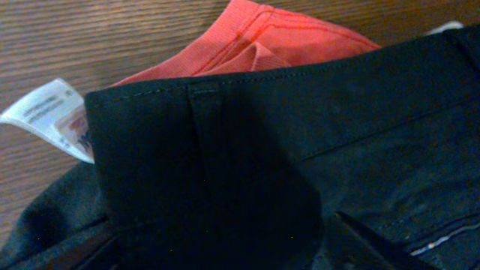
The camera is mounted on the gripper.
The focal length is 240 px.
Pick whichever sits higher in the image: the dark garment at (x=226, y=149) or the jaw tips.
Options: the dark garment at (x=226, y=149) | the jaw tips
the dark garment at (x=226, y=149)
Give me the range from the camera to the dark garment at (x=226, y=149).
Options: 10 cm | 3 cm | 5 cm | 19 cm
10 cm
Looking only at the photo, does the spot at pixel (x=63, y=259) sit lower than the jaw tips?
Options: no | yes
yes
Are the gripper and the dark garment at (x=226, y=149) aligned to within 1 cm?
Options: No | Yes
No
